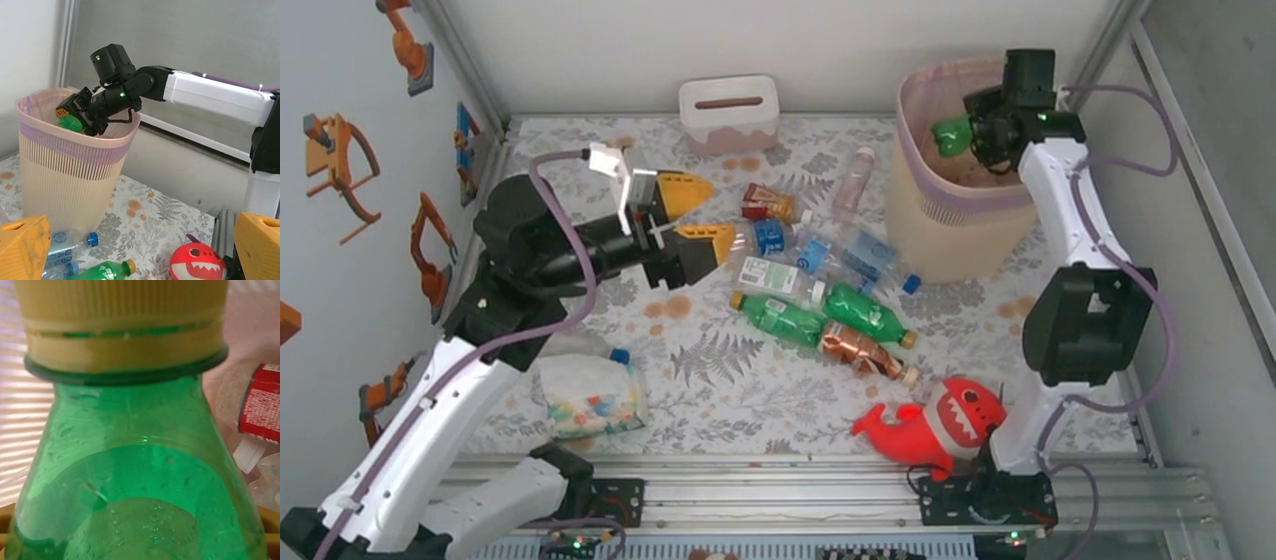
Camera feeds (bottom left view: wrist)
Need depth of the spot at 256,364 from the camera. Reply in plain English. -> The distance from the camera to the spot at 256,364 is 0.188 m.
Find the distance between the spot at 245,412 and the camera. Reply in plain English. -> In camera coordinates, the spot at 245,412 has a depth of 0.185 m.
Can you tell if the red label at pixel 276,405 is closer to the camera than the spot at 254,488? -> no
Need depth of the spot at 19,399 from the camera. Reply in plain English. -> In this image, the depth of the spot at 19,399 is roughly 0.348 m.
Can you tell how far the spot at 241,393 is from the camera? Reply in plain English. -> The spot at 241,393 is at a depth of 0.186 m.
